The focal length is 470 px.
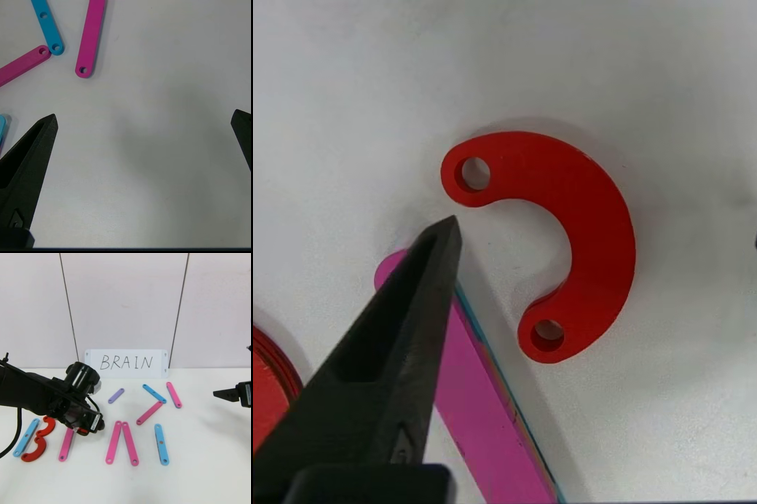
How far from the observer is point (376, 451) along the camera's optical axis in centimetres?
7.0

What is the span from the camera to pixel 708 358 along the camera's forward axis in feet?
0.451

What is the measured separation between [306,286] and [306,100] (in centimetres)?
5.6

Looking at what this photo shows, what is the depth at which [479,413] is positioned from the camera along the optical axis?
143 millimetres

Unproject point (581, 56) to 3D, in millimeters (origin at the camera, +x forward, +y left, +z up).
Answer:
(127, -21, 54)

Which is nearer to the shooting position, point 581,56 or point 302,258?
point 581,56

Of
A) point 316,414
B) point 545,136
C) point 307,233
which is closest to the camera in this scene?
point 316,414

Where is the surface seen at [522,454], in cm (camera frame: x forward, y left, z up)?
(14.4, -0.6, -6.2)

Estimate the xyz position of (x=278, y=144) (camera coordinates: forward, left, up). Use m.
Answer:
(0.149, 0.065, 0.032)

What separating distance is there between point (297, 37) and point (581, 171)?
8.9cm

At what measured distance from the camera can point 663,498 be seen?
0.150 m

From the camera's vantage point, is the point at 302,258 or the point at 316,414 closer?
the point at 316,414

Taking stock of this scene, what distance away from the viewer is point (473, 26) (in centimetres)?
13.1

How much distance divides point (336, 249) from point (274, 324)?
0.034 meters

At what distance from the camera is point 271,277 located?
0.520 feet

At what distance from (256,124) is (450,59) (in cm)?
6.1

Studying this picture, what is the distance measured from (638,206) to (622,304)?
0.094 feet

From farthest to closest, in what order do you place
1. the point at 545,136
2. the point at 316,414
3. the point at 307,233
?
the point at 307,233
the point at 545,136
the point at 316,414

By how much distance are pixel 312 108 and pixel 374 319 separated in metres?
0.081

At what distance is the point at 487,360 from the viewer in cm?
14.4

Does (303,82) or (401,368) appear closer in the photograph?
(401,368)

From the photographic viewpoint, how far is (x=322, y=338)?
16.0 cm

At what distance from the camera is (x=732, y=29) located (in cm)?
11.8
